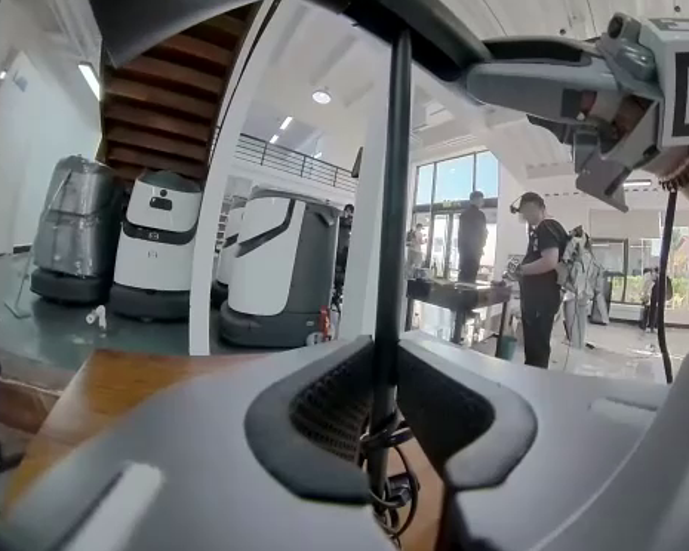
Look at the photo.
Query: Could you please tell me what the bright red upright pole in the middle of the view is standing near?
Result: The upright pole in the middle is actually black, not bright red, and it stands between two dark, padded-looking edges.
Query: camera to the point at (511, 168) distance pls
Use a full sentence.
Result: From where the picture was taken, the point at (511, 168) is about 2.64 m away.
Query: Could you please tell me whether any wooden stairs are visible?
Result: Yes, wooden stairs are visible at the upper left.
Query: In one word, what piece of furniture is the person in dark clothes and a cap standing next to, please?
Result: Table
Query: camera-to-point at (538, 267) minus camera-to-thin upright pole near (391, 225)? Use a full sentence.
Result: Compared with the thin upright pole near (391, 225), the point at (538, 267) is farther from the lens by 1.10 m.
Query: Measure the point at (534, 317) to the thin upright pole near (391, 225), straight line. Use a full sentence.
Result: Taking depth into account, the point at (534, 317) and the thin upright pole near (391, 225) are 1.86 m apart.
